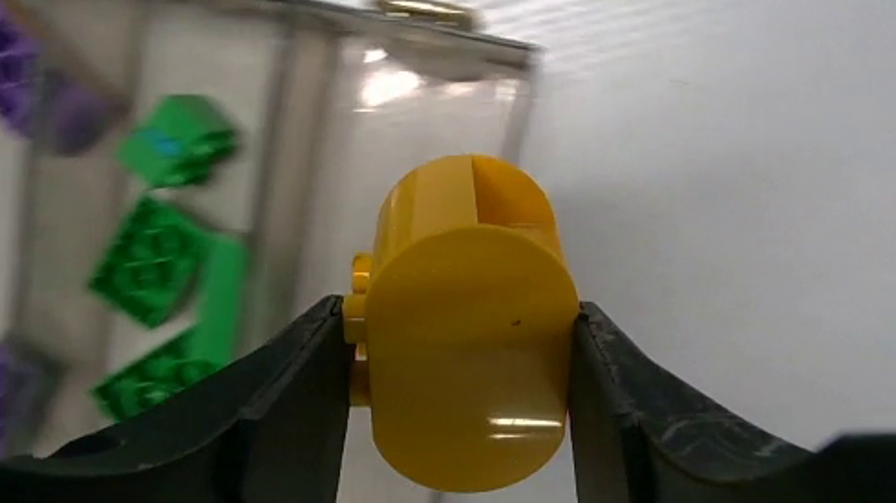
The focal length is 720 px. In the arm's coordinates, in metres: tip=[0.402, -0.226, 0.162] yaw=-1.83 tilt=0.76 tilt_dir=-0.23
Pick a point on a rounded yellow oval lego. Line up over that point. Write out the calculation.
Rounded yellow oval lego: pixel (467, 306)
Spot straight below the gripper: (461, 316)
Gap right in the image ≈ 0.002 m
Gap up in the image ≈ 0.007 m
Image right, in the arm's axes = (cos(yaw), sin(yaw)) = (cos(-1.83), sin(-1.83)) = (-0.256, -0.967)
Image up, in the arm's axes = (-sin(yaw), cos(yaw)) = (0.967, -0.256)
Move = gap right × image right + gap up × image up = 0.002 × (-0.256, -0.967) + 0.007 × (0.967, -0.256) = (0.006, -0.004) m
Goal = tip + move = (0.402, -0.226) + (0.006, -0.004) = (0.408, -0.230) m
Length of the move = √(0.006² + (-0.004)²) = 0.007 m
Lined up before moving (within 0.02 m)? 0.007 < 0.02, so yes
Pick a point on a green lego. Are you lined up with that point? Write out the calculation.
Green lego: pixel (174, 150)
Spot straight below the gripper: (461, 316)
Gap right in the image ≈ -0.113 m
Gap up in the image ≈ 0.034 m
Image right, in the arm's axes = (cos(yaw), sin(yaw)) = (cos(-1.83), sin(-1.83)) = (-0.256, -0.967)
Image up, in the arm's axes = (-sin(yaw), cos(yaw)) = (0.967, -0.256)
Move = gap right × image right + gap up × image up = -0.113 × (-0.256, -0.967) + 0.034 × (0.967, -0.256) = (0.062, 0.101) m
Goal = tip + move = (0.402, -0.226) + (0.062, 0.101) = (0.464, -0.125) m
Length of the move = √(0.062² + 0.101²) = 0.119 m
Lined up (within 0.02 m)? 0.119 ≥ 0.02, so no
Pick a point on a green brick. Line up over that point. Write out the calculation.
Green brick: pixel (165, 370)
Spot straight below the gripper: (461, 316)
Gap right in the image ≈ -0.131 m
Gap up in the image ≈ -0.055 m
Image right, in the arm's axes = (cos(yaw), sin(yaw)) = (cos(-1.83), sin(-1.83)) = (-0.256, -0.967)
Image up, in the arm's axes = (-sin(yaw), cos(yaw)) = (0.967, -0.256)
Move = gap right × image right + gap up × image up = -0.131 × (-0.256, -0.967) + (-0.055) × (0.967, -0.256) = (-0.020, 0.141) m
Goal = tip + move = (0.402, -0.226) + (-0.020, 0.141) = (0.382, -0.085) m
Length of the move = √((-0.020)² + 0.141²) = 0.142 m
Lined up before moving (within 0.02 m)? 0.142 ≥ 0.02, so no
